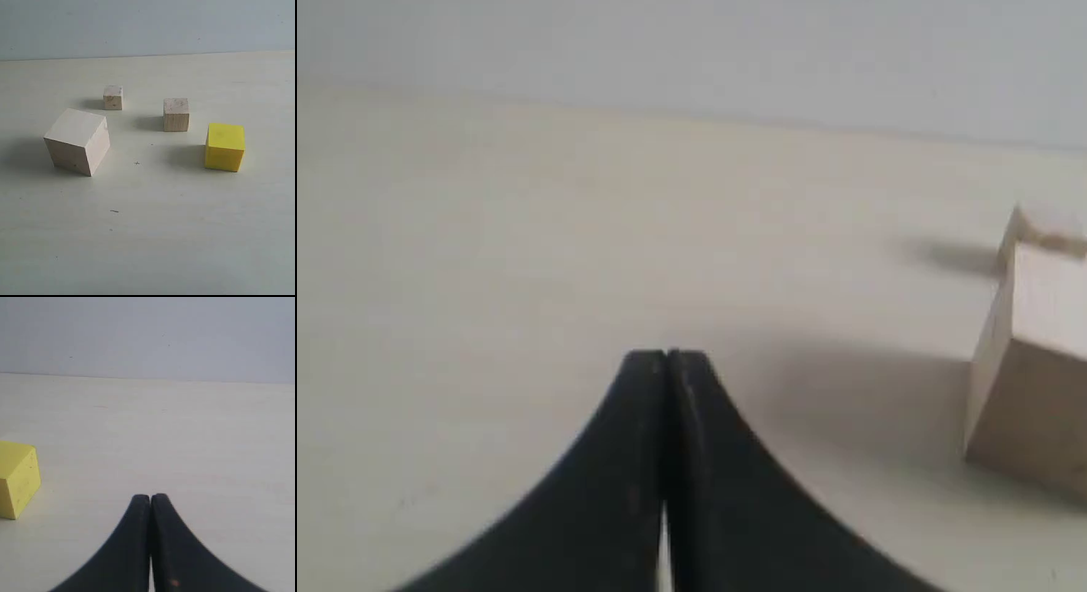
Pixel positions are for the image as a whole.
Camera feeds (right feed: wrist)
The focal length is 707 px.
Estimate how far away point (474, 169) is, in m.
0.577
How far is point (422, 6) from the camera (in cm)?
64.7
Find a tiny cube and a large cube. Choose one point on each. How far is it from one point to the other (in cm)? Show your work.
Tiny cube: pixel (1042, 233), depth ≈ 47.6 cm
Large cube: pixel (1057, 377), depth ≈ 31.5 cm
Gap across the image ≈ 9.8 cm
Depth gap = 47.6 - 31.5 = 16.1 cm
Straight-line distance = √(gap across the image² + depth gap²) = √(9.8² + 16.1²) = 18.8 cm
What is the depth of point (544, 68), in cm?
67.2
